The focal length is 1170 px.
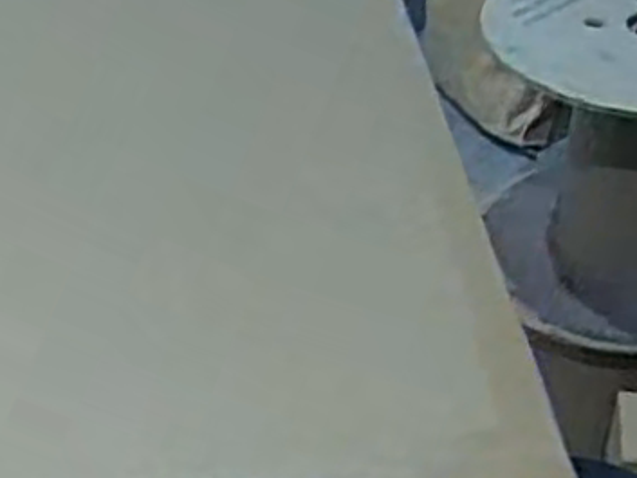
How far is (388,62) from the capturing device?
1.09m

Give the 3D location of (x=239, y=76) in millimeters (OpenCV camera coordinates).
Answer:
(-74, -152, 1122)

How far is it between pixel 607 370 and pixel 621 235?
16.3 centimetres

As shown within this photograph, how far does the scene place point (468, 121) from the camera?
206.0cm

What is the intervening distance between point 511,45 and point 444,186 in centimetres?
49.7

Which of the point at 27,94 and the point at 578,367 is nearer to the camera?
the point at 27,94

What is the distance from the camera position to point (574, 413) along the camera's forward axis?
130.8cm

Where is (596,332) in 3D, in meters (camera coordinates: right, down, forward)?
(0.303, 0.102, 1.258)

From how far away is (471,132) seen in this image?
2073 millimetres

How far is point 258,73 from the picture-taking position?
3.657ft

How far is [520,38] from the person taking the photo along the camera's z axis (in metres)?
1.16

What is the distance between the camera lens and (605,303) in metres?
1.30

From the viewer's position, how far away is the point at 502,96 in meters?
2.08

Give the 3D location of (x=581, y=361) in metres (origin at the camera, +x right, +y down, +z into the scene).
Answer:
(0.290, 0.134, 1.267)

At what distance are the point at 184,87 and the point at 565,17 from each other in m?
0.39

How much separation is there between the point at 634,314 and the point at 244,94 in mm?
501

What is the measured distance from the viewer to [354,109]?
1.12 metres

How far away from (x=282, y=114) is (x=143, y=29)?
162 millimetres

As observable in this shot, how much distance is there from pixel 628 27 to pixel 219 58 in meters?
0.41

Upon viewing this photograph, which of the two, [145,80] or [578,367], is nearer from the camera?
[145,80]
